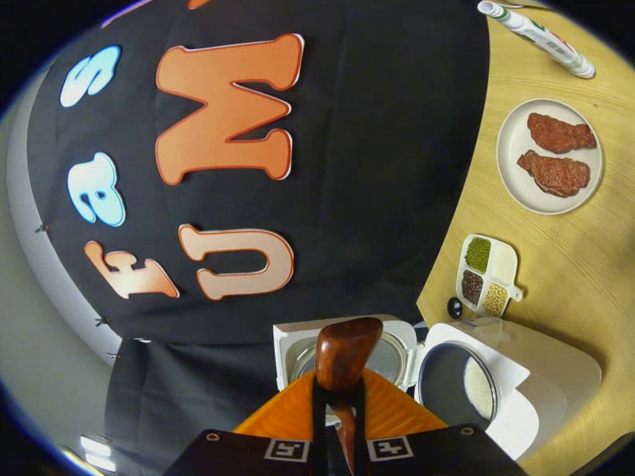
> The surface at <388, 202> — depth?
62.8cm.
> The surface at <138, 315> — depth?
85.9cm.
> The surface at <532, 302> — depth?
31.3cm.
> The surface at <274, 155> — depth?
52.5cm.
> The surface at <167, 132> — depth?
45.8cm.
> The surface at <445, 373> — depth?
39.1cm.
